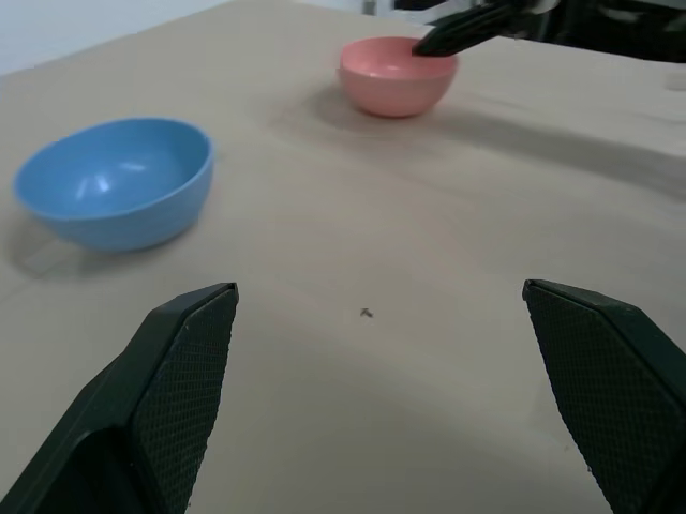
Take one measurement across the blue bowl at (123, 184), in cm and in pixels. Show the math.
True span ≈ 12.9 cm
Edges: (14, 184), (210, 184)
Span in the image = 210 - 14 = 196 px
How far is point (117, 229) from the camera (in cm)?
27.8
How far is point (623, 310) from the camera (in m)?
0.075
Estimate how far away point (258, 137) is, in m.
0.430
